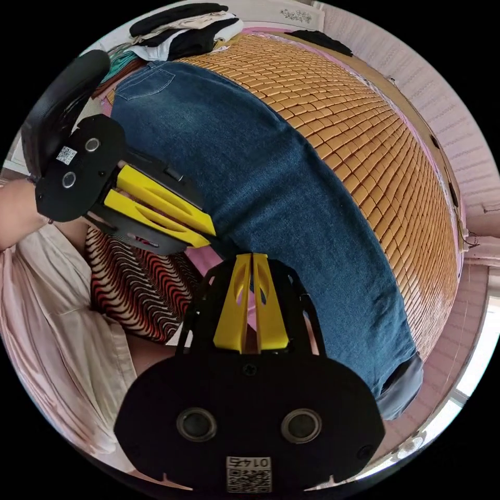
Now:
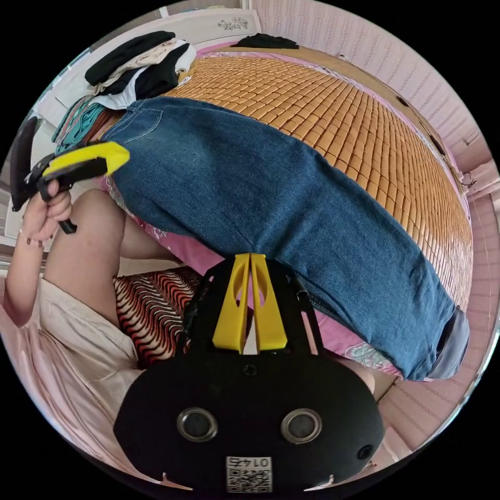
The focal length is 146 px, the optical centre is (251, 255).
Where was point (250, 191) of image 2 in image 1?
[223, 163]
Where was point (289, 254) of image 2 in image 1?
[240, 235]
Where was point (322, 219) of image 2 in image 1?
[289, 209]
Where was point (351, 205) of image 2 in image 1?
[327, 206]
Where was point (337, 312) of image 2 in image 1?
hidden
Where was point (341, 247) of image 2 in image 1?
[301, 243]
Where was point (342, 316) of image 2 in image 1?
hidden
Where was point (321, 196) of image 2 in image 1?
[297, 185]
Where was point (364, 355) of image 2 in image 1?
hidden
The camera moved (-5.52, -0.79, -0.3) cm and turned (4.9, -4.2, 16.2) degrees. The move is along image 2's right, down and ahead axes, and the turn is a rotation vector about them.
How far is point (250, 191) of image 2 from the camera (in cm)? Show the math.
In image 1: (223, 163)
Lens distortion: too large to triangulate
Depth: about 19.2 cm
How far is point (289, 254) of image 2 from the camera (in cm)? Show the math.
In image 1: (240, 235)
Lens distortion: small
With the camera's turn undone = (240, 235) rotated by (-4.9, 4.2, -16.2) degrees = (247, 250)
Parallax in x = 247 - 289 = -42 px
Pixels from centre = 247 - 251 = -4 px
Depth = (focal length * move right - pixels from centre * move ahead) / parallax = (146 * (-5.52) - (-4) * (-0.3)) / (-42) = (-805.92 - 1.2) / (-42) = -807.12 / (-42) = 19.2 cm
